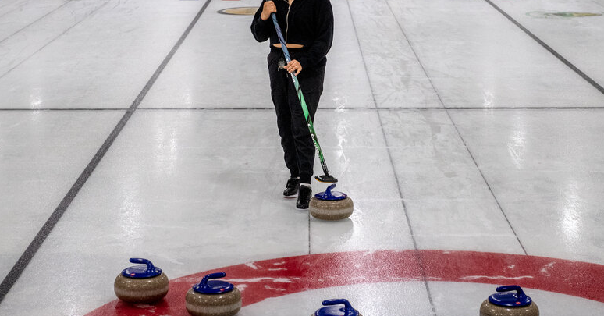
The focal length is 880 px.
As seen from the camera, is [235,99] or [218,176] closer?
[218,176]

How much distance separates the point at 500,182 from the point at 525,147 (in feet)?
2.77

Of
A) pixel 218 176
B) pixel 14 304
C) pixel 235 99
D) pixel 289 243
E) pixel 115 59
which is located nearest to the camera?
pixel 14 304

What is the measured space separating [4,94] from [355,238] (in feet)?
15.2

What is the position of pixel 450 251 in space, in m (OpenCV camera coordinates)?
(0.78, 0.49, 4.62)

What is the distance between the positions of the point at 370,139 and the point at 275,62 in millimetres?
1705

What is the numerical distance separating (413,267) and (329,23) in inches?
62.6

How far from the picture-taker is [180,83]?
8576 millimetres

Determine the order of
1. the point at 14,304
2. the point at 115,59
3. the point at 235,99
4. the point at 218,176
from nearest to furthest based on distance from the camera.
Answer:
the point at 14,304, the point at 218,176, the point at 235,99, the point at 115,59

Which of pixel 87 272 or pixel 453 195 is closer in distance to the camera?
pixel 87 272

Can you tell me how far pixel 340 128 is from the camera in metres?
7.04

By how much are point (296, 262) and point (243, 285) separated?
0.39 metres

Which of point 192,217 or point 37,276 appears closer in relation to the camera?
point 37,276

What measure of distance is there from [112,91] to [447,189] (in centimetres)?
389

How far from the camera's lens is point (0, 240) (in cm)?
483

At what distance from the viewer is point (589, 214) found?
203 inches

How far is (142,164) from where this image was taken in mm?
6169

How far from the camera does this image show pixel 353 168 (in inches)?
239

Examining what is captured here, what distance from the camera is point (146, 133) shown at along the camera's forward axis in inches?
272

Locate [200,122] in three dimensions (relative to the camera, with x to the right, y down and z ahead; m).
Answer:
(-0.84, -0.30, 7.26)

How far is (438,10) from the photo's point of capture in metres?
13.0

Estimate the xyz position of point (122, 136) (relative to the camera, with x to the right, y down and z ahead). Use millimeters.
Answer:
(-1396, -164, 6830)

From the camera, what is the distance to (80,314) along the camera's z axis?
12.9ft
